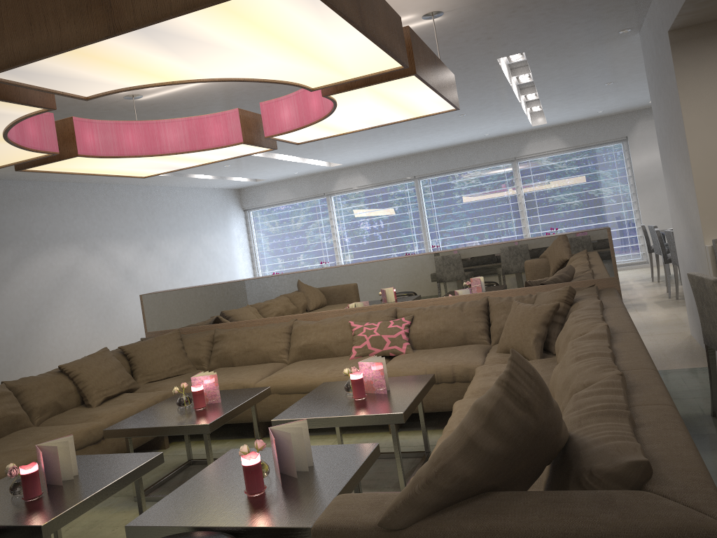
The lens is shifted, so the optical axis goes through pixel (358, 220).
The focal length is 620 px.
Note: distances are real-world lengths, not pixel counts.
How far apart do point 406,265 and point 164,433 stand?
2053mm

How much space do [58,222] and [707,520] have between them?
809cm

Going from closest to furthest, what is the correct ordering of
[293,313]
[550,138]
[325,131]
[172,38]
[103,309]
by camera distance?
[172,38] < [325,131] < [293,313] < [103,309] < [550,138]

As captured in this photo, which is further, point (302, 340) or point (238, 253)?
point (238, 253)

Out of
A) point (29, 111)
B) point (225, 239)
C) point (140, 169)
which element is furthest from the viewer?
point (225, 239)

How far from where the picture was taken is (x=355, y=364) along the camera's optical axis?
3979mm

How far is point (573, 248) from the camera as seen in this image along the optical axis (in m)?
4.13

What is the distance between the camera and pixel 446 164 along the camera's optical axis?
35.7 feet

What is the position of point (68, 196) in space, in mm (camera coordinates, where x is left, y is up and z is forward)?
(3782, 309, 8066)

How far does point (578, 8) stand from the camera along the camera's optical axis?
13.8 ft

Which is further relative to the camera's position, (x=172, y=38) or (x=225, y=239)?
(x=225, y=239)

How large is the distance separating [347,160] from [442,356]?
6957mm

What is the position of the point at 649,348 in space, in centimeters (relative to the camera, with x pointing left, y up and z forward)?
(-225, -99, 479)

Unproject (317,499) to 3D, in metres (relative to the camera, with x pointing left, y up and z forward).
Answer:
(0.13, -0.88, 1.94)

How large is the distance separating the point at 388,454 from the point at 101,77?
237 cm

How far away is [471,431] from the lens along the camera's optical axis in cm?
128

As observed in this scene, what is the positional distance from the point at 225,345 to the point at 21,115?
2.55 metres

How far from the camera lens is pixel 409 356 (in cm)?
394

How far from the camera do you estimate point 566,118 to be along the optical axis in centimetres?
955

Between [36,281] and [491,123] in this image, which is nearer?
[36,281]

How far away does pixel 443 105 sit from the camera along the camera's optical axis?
146 inches

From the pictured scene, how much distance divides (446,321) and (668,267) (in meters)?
3.94

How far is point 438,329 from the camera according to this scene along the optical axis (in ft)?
13.4
